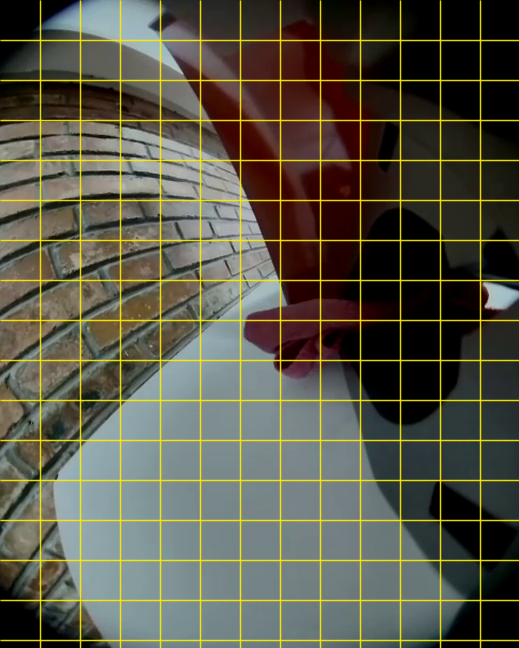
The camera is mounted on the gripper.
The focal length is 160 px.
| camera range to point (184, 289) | 301 mm |
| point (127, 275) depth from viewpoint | 203 mm |
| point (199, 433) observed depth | 105 mm |
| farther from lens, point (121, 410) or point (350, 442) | point (121, 410) |
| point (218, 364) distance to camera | 187 mm |
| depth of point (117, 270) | 189 mm |
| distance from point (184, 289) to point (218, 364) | 191 mm |
